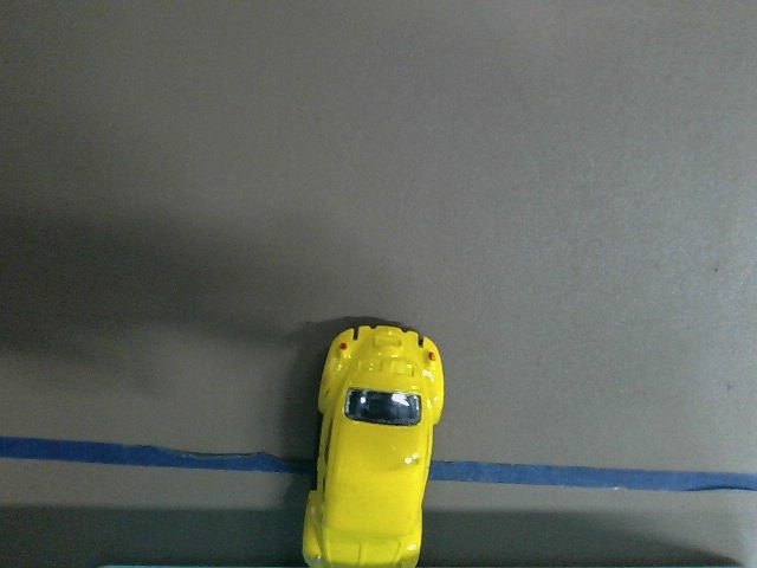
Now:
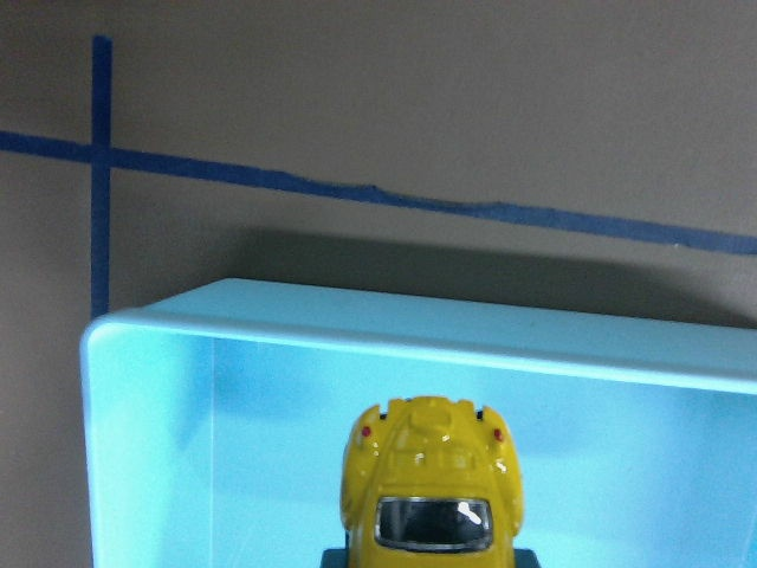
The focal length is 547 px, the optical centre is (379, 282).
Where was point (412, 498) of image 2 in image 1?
moved
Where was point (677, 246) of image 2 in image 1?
[617, 489]
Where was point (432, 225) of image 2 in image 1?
hidden
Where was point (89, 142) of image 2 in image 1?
out of view
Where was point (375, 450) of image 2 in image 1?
moved
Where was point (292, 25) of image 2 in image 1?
[139, 285]
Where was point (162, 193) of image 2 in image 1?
[6, 479]
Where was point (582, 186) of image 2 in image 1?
[505, 436]
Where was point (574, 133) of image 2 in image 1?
[490, 382]
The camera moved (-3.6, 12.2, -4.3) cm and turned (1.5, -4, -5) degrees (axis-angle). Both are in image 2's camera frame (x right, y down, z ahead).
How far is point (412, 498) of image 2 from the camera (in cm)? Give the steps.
In image 1: it moved, so can't triangulate
Depth ≈ 13.4 cm
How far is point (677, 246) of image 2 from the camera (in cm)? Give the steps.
In image 1: (617, 489)
Lens distortion: small
Corrected for the turn = (617, 489) rotated by (-1.5, 4, 5) degrees = (646, 535)
Shift in y = 535 - 246 = 289 px
Pixels from centre = 535 - 282 = 253 px
Depth = (focal length · move down - pixels from centre · move ahead) / shift = (547 · 12.2 - 253 · (-4.3)) / 289 = (6673.4 - (-1087.9)) / 289 = 7761.3 / 289 = 26.9 cm
